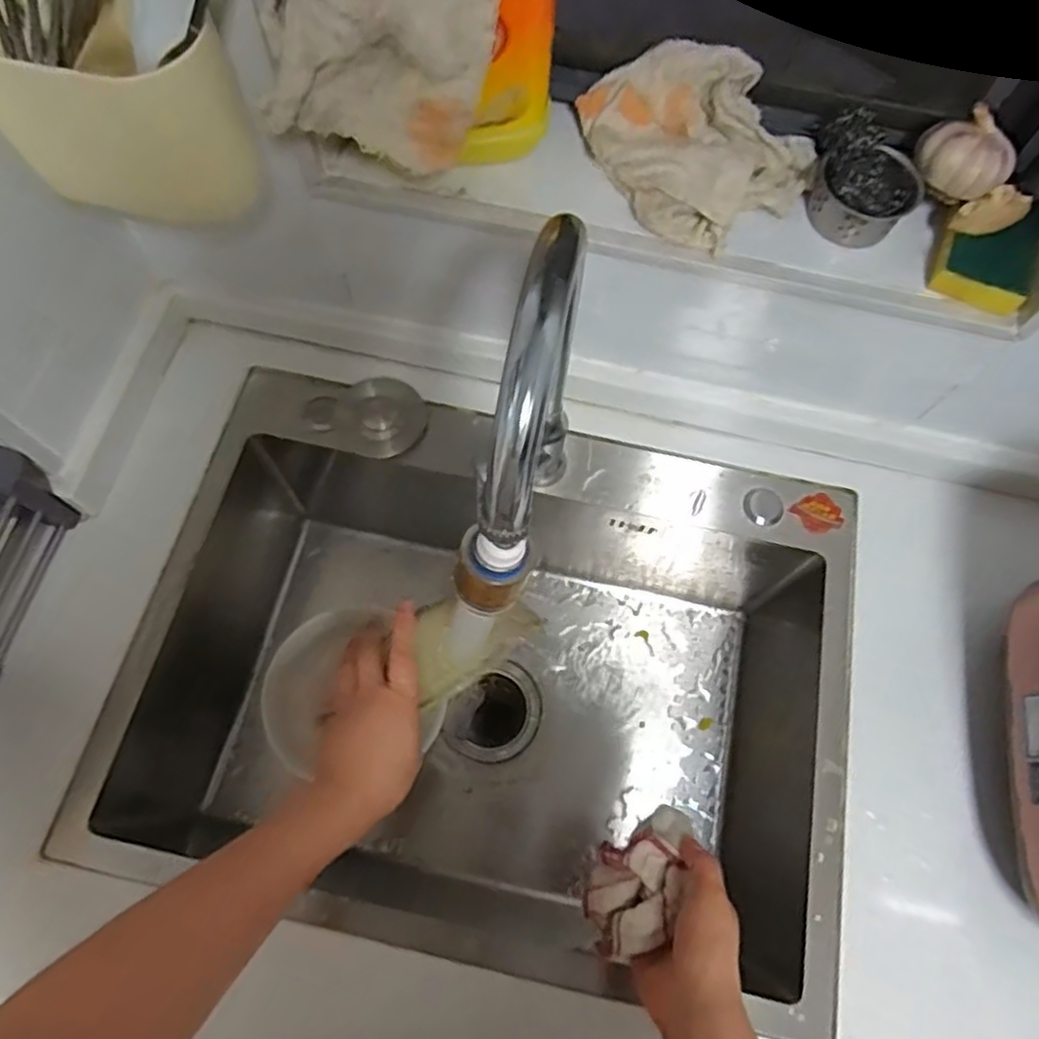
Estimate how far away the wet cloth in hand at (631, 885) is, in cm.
48.7
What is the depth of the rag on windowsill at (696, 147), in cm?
50.3
